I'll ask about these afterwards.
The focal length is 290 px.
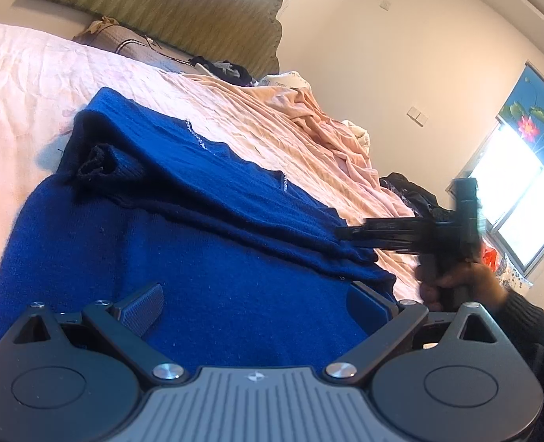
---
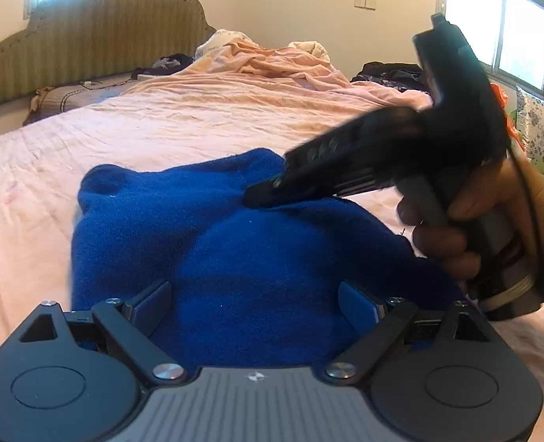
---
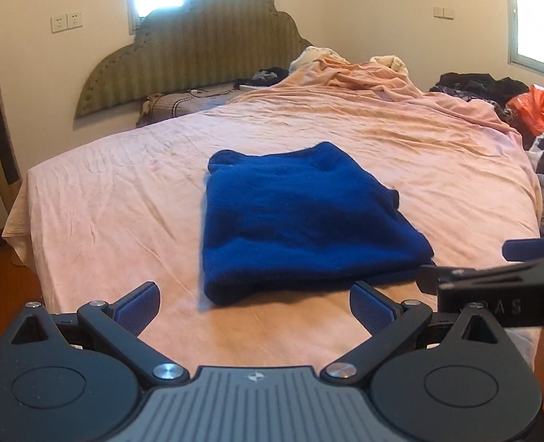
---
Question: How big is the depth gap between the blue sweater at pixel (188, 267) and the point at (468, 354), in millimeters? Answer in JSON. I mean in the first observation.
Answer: {"result_mm": 114}

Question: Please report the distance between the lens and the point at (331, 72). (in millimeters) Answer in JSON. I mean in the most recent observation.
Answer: {"result_mm": 1053}

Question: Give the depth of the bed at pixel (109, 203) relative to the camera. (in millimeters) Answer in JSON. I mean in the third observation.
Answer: {"result_mm": 362}

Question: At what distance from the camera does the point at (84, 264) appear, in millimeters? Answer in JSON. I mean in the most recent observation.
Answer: {"result_mm": 250}

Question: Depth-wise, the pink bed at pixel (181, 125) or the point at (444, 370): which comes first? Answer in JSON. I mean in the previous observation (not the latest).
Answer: {"result": "point at (444, 370)"}

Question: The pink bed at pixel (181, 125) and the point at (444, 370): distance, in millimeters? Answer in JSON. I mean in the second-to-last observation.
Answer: {"result_mm": 480}

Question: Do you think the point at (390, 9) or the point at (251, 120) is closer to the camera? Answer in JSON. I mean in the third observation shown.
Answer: {"result": "point at (251, 120)"}

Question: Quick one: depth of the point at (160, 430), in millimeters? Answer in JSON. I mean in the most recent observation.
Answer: {"result_mm": 41}

